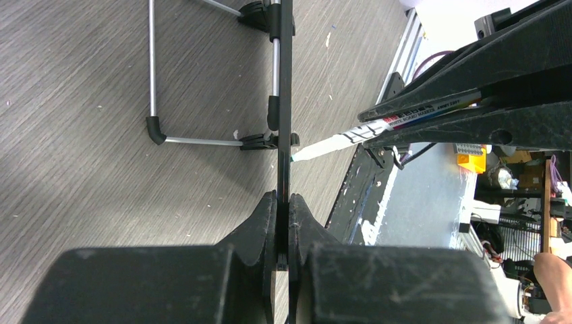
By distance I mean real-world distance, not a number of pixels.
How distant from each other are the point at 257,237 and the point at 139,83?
22.8 cm

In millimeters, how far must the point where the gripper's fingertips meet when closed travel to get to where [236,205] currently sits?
180

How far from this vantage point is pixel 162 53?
271mm

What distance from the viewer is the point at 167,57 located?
274 mm

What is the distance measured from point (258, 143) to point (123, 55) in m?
0.153

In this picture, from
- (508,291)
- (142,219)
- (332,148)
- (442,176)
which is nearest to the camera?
(332,148)

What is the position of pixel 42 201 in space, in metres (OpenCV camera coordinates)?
(-0.175, 0.027, 0.207)

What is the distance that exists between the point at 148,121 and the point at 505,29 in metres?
0.259

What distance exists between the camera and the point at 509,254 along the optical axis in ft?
11.534

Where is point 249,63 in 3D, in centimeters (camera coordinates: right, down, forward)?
(-4.2, -11.7, 34.1)

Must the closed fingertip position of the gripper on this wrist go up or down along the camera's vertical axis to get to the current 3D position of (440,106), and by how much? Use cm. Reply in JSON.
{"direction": "up", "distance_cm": 5.1}

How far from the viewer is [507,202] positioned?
3.254m

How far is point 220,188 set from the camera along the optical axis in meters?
0.307

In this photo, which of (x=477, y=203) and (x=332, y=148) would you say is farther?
(x=477, y=203)

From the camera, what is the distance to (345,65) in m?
0.475

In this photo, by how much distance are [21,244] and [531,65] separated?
12.27 inches

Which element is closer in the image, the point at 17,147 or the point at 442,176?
the point at 17,147

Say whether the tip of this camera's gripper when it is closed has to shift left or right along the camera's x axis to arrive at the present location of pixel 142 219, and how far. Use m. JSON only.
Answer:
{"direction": "left", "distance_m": 0.122}

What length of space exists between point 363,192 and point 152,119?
1.155ft

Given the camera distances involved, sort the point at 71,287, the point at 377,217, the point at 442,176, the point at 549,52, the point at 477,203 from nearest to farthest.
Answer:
the point at 71,287, the point at 549,52, the point at 377,217, the point at 442,176, the point at 477,203

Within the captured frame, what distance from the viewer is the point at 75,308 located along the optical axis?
3.0 cm

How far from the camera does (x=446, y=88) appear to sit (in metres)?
0.153

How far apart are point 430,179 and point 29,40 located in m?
0.730

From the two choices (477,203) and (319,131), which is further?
(477,203)

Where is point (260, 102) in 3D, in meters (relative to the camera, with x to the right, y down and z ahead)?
(-0.031, -0.074, 0.349)

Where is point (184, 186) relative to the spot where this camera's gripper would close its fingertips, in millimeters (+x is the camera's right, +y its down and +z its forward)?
(-95, 4, 131)

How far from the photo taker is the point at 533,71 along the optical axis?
0.122m
